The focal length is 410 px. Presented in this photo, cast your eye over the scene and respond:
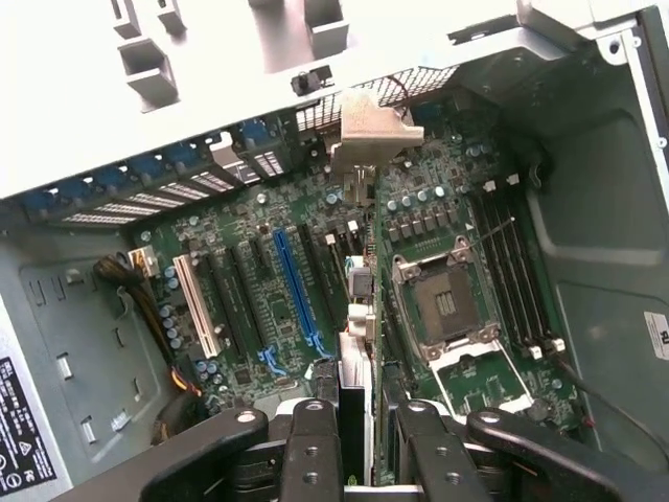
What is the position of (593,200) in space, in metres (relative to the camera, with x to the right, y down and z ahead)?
(0.174, -0.038, 0.273)

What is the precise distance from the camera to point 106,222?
291 mm

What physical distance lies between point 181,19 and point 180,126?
0.209m

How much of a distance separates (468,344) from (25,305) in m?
0.307

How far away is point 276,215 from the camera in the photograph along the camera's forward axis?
34.0cm

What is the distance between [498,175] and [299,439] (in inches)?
12.36

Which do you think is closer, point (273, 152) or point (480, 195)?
point (273, 152)

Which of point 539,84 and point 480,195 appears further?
point 480,195

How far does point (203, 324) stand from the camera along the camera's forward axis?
0.328 meters

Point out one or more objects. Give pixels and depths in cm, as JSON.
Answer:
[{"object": "socket", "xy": [443, 304], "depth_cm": 34.7}]

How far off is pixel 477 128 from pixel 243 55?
0.680 ft

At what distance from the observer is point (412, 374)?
0.346 meters

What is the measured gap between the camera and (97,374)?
0.819 feet

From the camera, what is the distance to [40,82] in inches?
13.62

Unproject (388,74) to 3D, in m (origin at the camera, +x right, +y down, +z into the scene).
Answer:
(0.026, -0.085, 0.191)

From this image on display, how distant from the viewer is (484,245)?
13.64 inches

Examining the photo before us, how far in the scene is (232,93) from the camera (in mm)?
189

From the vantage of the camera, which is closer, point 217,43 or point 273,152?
point 273,152
